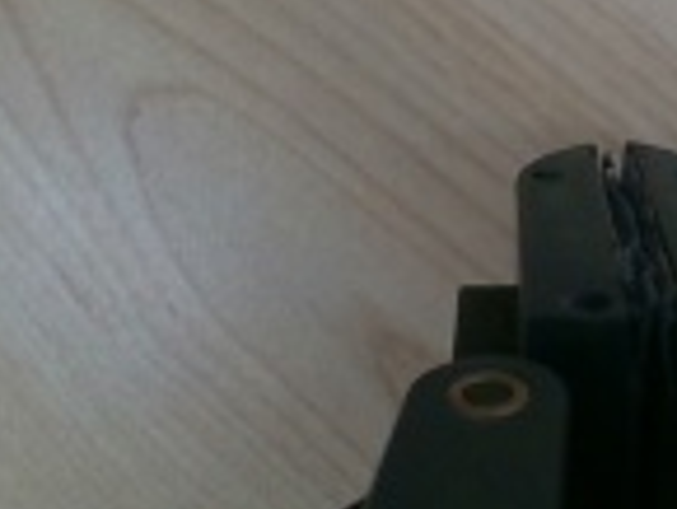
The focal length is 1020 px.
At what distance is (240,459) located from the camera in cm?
13.3

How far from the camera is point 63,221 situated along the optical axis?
0.449 ft

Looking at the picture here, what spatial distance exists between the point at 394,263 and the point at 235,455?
0.106ft

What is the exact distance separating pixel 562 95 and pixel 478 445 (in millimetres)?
57

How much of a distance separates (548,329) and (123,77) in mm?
75

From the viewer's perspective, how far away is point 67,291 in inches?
5.43

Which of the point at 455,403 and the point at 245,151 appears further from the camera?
the point at 245,151

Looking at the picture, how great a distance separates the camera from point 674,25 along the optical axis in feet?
0.348

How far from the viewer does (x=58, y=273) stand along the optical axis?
0.138 m

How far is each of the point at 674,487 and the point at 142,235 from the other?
3.06 inches

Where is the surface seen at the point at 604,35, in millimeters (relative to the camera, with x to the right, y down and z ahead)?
(30, -24, 109)

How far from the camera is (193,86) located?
0.128 meters

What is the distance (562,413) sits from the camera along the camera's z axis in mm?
69

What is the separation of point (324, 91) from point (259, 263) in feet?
0.075

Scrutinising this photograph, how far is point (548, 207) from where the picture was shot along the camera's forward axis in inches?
3.35

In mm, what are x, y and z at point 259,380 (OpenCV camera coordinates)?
(-9, 15, 130)

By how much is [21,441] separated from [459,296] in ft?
0.208

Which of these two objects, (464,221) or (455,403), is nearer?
(455,403)

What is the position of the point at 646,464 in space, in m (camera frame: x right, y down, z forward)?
(0.025, 0.017, 0.080)

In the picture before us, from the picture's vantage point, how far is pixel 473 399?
74 mm

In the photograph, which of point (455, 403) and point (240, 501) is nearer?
point (455, 403)
